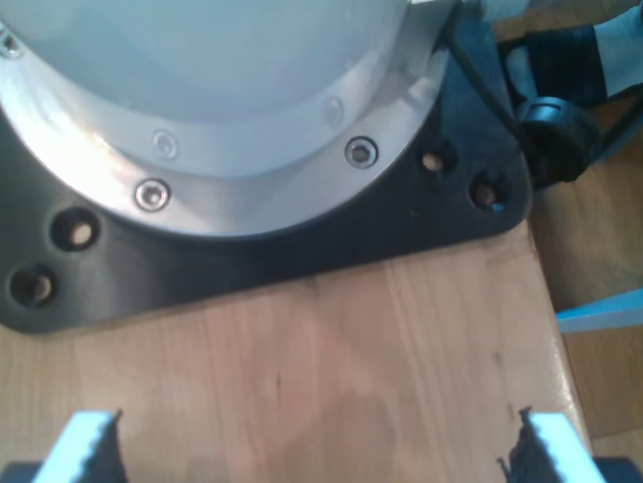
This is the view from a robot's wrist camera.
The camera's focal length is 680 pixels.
whats closer to the camera the black base plate located at <255, 272> or point <487, 27>
Point <487, 27>
Quick sanity check: point <256, 397> more than 23 centimetres out from the camera? Write 1 for yes and 0 for no.
0
Any idea how far the black base plate located at <255, 272> is from point <424, 95>? Give it in centimeters.
About 6.3 centimetres
Taking depth into account, what's the distance between point <83, 176> and point <31, 376>? Give it in centimeters.
About 5.5 centimetres
How far into the scene is point <304, 193>, counting from the camera? Give it in centimeters.
About 16.5 centimetres
